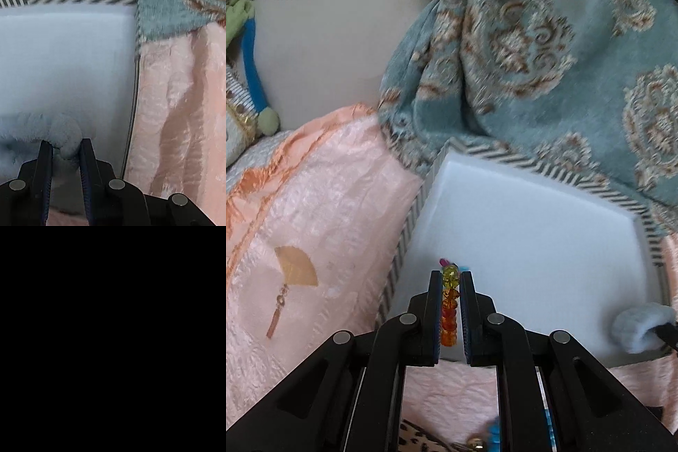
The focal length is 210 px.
Operator: From the camera, how far is the spot at pixel (101, 25)?
(a) 9 in (b) 6 in (c) 2 in (d) 4 in
Robot: a
Operator: Quick one: depth of the spot at pixel (163, 134)?
(a) 3 in (b) 13 in (c) 7 in (d) 2 in
Robot: c
Operator: how far away is the spot at pixel (127, 126) from the camera in this shot
(a) 7 in (b) 10 in (c) 4 in
Robot: a
Operator: Could you figure out which of the spot at pixel (39, 178) and the spot at pixel (178, 188) is farther away?
(a) the spot at pixel (39, 178) (b) the spot at pixel (178, 188)
Robot: b
